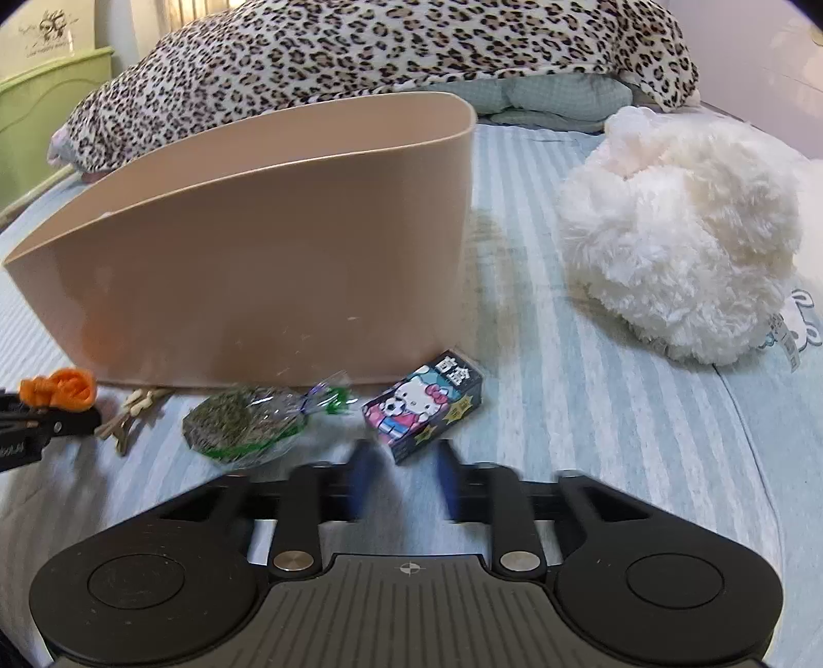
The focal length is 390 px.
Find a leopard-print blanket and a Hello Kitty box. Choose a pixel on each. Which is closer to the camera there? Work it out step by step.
Leopard-print blanket: pixel (258, 56), depth ≈ 48.9 cm
Hello Kitty box: pixel (444, 390), depth ≈ 16.3 cm
Compare the depths: 16.3 < 48.9
Closer: Hello Kitty box
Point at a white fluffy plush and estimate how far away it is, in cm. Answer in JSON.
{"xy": [681, 228], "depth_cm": 15.7}
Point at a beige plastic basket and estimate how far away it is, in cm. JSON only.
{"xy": [289, 246], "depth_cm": 12.1}
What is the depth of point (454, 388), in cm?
16.3
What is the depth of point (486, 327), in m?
0.217
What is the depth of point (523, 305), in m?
0.228
